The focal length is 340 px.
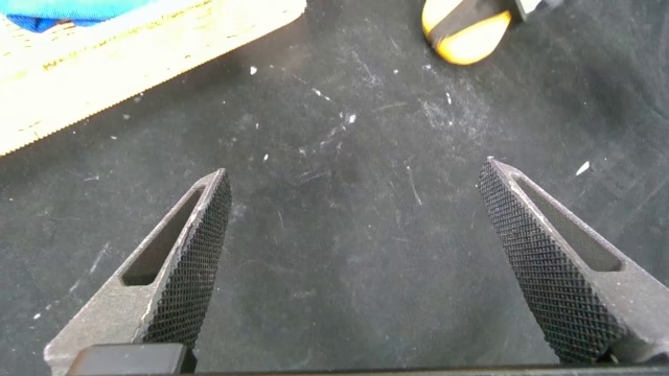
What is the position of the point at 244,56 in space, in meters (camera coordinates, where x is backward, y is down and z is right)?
(-0.279, -0.108, -0.069)

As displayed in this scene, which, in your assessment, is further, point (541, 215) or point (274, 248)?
point (274, 248)

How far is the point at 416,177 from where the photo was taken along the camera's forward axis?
280 mm

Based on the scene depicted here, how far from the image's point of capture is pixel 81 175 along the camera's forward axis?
0.749 ft

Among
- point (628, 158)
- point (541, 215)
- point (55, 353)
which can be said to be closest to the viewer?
point (55, 353)

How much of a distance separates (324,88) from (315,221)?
0.12 meters

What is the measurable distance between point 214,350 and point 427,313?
150 millimetres

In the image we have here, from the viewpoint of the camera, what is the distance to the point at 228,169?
0.817 ft

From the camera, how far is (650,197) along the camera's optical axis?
12.88 inches

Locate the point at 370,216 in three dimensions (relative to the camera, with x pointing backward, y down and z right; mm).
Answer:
(-261, 23, 33)

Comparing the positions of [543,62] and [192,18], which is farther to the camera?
[543,62]

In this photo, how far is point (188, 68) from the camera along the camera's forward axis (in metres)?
0.26

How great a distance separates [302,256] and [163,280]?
17.1cm

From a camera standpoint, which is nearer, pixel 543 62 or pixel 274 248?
pixel 274 248

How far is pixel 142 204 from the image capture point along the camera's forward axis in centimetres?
23.1

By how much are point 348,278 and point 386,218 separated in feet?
0.18

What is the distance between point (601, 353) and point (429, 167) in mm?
217

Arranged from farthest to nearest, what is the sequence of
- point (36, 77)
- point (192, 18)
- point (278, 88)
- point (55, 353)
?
point (278, 88) → point (192, 18) → point (36, 77) → point (55, 353)

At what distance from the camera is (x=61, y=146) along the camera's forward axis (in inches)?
9.11

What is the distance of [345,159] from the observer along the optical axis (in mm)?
270

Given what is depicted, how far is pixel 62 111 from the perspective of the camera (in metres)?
0.22

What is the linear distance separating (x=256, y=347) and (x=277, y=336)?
0.01 metres

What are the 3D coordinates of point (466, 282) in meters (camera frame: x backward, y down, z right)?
(-0.262, 0.074, 0.108)
